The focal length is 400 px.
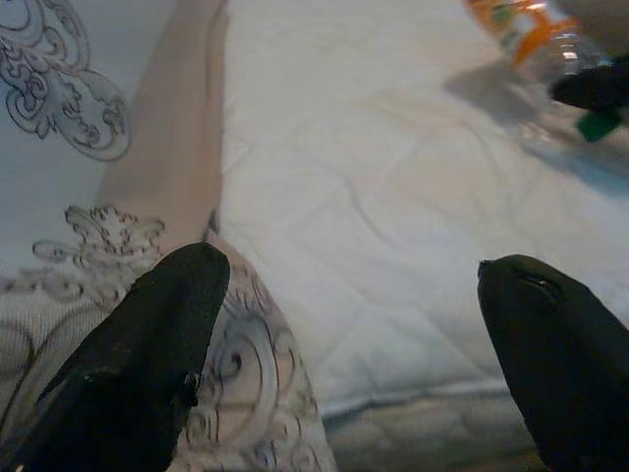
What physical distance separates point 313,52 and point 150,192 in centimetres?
31.7

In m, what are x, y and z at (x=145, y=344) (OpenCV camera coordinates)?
(-0.027, 0.017, 0.063)

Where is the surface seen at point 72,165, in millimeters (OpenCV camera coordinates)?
(-162, -47, 266)

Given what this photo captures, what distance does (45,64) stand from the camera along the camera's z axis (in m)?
0.276

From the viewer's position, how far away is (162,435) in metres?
0.068

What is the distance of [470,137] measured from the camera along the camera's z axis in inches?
15.25

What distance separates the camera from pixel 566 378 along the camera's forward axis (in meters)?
0.067

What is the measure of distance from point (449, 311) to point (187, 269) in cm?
25.8

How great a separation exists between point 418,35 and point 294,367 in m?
0.458

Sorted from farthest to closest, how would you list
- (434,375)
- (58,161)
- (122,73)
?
(122,73) → (434,375) → (58,161)

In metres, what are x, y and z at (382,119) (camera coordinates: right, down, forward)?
(0.071, -0.123, 0.422)

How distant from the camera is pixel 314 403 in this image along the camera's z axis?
0.774 ft

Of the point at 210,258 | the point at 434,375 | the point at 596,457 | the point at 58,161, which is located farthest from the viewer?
the point at 434,375

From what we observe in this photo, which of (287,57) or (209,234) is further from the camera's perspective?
(287,57)

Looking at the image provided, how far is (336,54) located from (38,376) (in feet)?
1.623

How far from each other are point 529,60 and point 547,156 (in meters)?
0.089

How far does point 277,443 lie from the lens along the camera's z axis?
197mm

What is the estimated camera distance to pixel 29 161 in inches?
9.26

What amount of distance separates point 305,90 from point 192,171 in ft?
0.588

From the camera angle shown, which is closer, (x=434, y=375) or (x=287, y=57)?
(x=434, y=375)

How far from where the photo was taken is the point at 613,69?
0.282 meters

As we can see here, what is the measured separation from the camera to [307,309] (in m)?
0.307

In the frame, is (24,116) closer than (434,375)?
Yes
